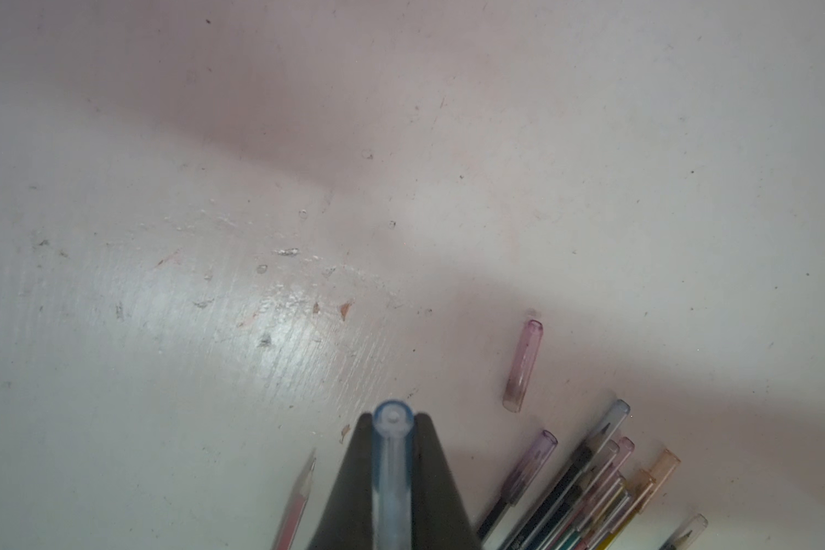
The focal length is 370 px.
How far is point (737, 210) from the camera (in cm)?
20.6
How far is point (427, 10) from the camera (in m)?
0.132
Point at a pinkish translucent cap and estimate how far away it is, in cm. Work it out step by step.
Position in the image: (528, 345)
Endpoints: (509, 410), (535, 320)
Apparent size = sqrt((535 - 509)**2 + (410 - 320)**2) = 94 px
True size ~ 5.2 cm
Distance = focal length * true size / apparent size = 370 * 5.2 / 94 = 20.5 cm
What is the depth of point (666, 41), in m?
0.162
